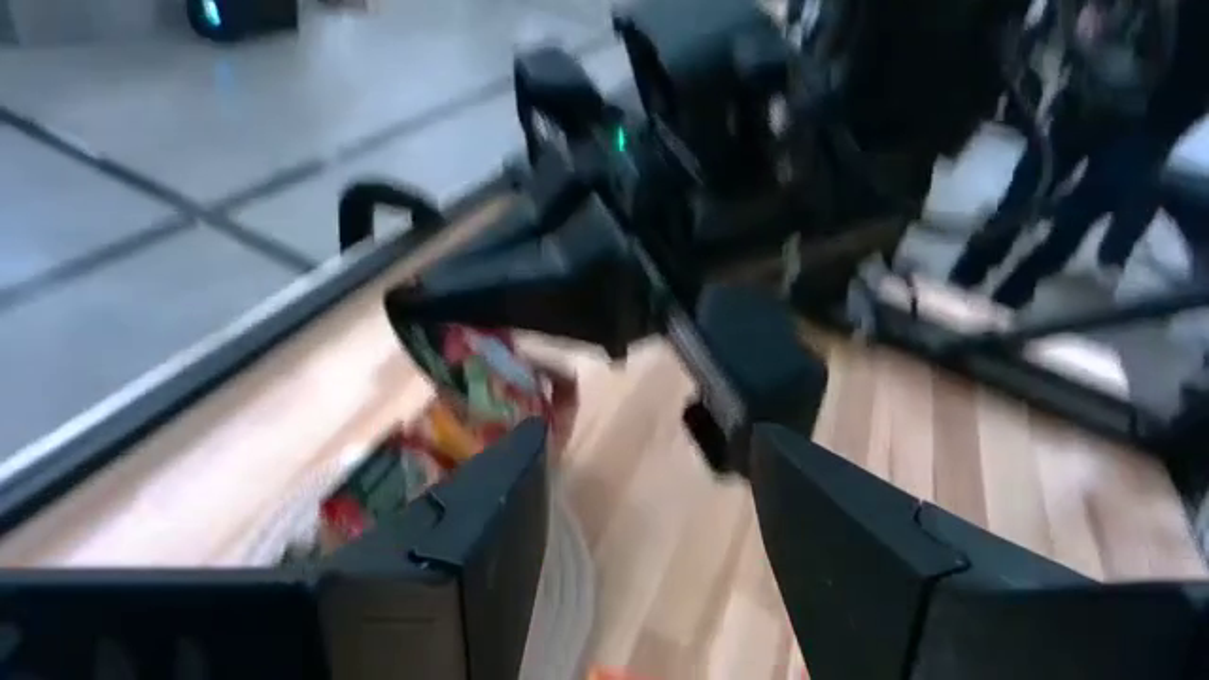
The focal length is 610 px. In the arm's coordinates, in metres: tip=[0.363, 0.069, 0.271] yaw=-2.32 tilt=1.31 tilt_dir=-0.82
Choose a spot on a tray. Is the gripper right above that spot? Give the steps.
Tray: at (571, 595)
Spot straight below the gripper: below the picture
Gap right in the picture ≈ 0.023 m
Gap up in the picture ≈ 0.125 m
Picture right, in the arm's axes = (cos(yaw), sin(yaw)) = (cos(-2.32), sin(-2.32)) = (-0.681, -0.732)
Picture up, in the arm's axes = (-sin(yaw), cos(yaw)) = (0.732, -0.681)
Move = gap right × picture right + gap up × picture up = 0.023 × (-0.681, -0.732) + 0.125 × (0.732, -0.681) = (0.076, -0.102) m
New position = tip + move = (0.363, 0.069) + (0.076, -0.102) = (0.439, -0.033) m
Length of the move = √(0.076² + (-0.102)²) = 0.127 m
Lined up (within 0.02 m)? 0.127 ≥ 0.02, so no
